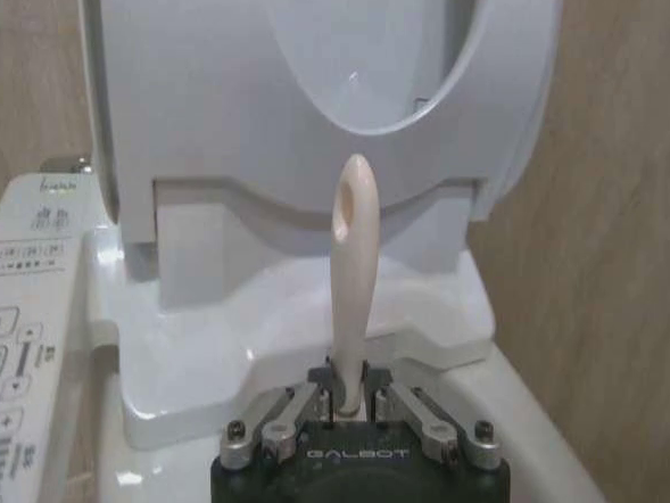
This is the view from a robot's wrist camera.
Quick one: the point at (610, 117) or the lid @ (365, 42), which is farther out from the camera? The point at (610, 117).
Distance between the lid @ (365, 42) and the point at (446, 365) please 0.263 meters.
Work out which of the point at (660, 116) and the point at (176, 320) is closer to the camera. The point at (176, 320).
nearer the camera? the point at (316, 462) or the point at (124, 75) The point at (316, 462).
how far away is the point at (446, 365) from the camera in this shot 0.395 meters.
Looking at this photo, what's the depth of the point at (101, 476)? 0.257 meters.
